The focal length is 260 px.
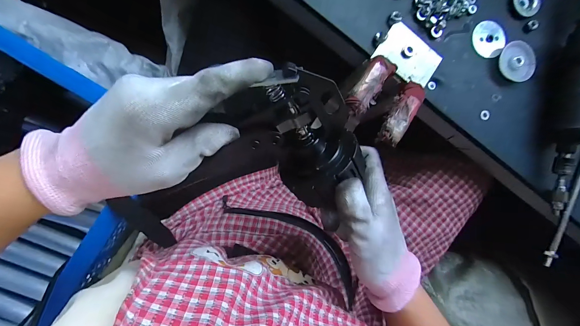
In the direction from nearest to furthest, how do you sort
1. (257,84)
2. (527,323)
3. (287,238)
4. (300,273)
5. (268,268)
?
(257,84)
(268,268)
(300,273)
(287,238)
(527,323)

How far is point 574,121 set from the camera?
32.6 centimetres

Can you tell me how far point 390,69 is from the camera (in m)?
0.279

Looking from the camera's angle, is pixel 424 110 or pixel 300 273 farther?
pixel 424 110

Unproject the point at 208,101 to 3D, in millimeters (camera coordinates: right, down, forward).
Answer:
(-49, -37, 156)

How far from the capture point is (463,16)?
1.071 ft

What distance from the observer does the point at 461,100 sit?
329mm

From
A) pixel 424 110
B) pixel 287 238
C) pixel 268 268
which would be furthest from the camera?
pixel 424 110

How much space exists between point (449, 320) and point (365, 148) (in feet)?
1.254

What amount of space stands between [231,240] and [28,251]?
2.409ft

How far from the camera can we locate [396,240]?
0.682ft

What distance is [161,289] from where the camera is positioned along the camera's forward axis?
16.8 cm

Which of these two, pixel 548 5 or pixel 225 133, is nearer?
pixel 225 133

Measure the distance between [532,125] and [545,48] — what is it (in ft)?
0.337

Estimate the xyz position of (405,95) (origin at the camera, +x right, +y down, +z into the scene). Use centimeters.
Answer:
(12.6, -7.4, 28.4)

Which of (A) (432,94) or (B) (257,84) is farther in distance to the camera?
(A) (432,94)

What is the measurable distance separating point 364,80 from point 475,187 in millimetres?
261

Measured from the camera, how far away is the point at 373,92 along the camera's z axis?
0.275 meters

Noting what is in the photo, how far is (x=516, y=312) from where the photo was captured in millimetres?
457

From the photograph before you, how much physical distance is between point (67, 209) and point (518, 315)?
66.1 centimetres

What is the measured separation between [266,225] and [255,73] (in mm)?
207

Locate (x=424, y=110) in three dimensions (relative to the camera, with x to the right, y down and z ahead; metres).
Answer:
(0.200, -0.078, 0.387)

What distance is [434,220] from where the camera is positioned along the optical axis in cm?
38.7
